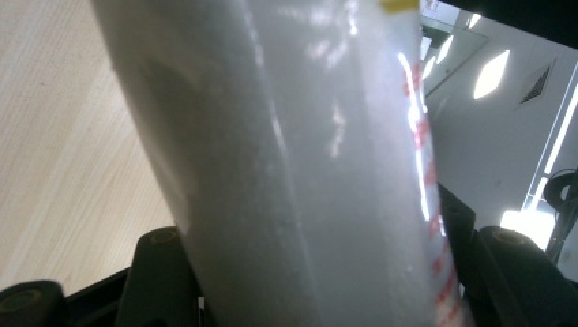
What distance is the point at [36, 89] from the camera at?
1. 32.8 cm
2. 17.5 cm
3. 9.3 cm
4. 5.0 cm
2
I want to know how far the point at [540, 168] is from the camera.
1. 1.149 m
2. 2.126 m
2
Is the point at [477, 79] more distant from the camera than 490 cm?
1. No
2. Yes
1
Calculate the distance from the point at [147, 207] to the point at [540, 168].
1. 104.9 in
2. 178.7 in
1
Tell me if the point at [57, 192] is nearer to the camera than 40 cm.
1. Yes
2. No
1
